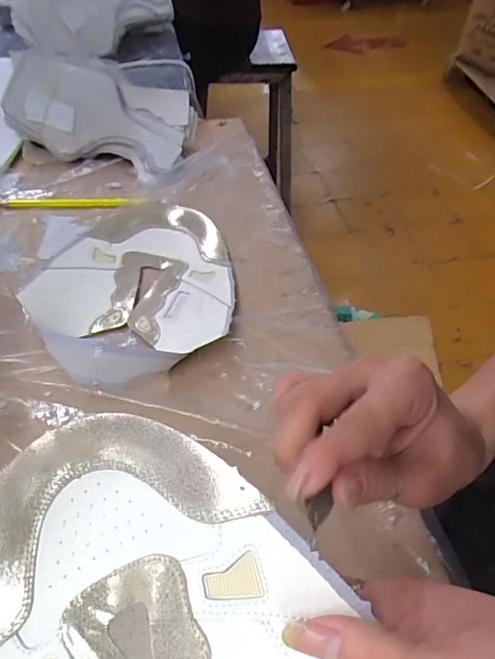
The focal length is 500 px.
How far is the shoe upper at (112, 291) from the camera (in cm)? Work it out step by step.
Edge pixels: (45, 344), (223, 240)
Real size ≈ 18.2 cm
Size in pixels = √((223 − 45)² + (344 − 240)²) = 206 px
Depth = focal length × real size / size in pixels = 500 × 18.2 / 206 = 44.2 cm
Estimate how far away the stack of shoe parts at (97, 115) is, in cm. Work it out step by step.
Edge pixels: (7, 85), (184, 144)
Real size ≈ 21.2 cm
Size in pixels = √((184 − 7)² + (144 − 85)²) = 187 px
Depth = focal length × real size / size in pixels = 500 × 21.2 / 187 = 56.7 cm
